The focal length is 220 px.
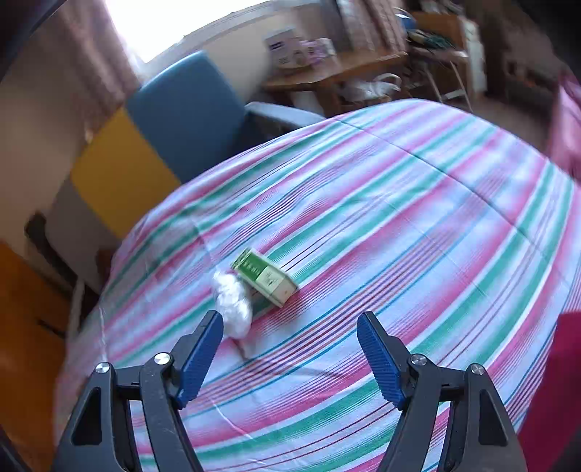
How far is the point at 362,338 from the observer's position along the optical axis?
10.4cm

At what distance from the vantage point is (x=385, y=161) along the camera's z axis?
28.2 cm

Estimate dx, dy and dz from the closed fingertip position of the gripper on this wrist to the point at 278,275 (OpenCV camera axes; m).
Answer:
(-0.012, -0.015, 0.092)

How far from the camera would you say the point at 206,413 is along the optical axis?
193 mm

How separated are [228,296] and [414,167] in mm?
289

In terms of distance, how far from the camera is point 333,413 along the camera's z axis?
15.3 centimetres

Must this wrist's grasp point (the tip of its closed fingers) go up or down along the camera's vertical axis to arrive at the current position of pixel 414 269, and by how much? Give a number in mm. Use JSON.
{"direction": "up", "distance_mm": 22}

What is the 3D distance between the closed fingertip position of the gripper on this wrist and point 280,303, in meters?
0.102

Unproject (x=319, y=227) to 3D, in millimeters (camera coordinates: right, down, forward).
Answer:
(38, -32, 270)

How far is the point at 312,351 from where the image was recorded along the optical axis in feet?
0.638

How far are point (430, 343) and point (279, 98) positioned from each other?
1.217 metres

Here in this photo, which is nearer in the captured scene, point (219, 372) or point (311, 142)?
point (219, 372)

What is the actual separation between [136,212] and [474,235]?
101.1cm

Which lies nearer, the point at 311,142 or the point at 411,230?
the point at 411,230

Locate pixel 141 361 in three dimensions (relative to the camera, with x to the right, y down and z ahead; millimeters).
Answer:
(-236, 172, 270)

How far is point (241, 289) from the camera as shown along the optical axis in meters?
0.232

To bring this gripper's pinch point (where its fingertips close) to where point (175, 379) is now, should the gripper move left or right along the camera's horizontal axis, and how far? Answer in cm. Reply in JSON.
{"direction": "left", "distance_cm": 4.2}

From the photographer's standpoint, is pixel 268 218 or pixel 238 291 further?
pixel 268 218

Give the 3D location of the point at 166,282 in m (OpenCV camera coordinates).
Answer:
(-0.207, 0.048, 0.336)

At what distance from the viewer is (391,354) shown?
0.247 feet

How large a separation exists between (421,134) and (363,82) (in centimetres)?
60.3

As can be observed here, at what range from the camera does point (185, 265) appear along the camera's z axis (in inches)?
13.18

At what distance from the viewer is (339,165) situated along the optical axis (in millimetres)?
314

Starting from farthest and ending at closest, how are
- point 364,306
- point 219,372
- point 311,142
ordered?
1. point 311,142
2. point 219,372
3. point 364,306

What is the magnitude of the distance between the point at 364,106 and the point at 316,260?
0.764m

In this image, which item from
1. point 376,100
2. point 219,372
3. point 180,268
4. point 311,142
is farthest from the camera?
point 376,100

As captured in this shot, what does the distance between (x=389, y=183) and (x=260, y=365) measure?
264mm
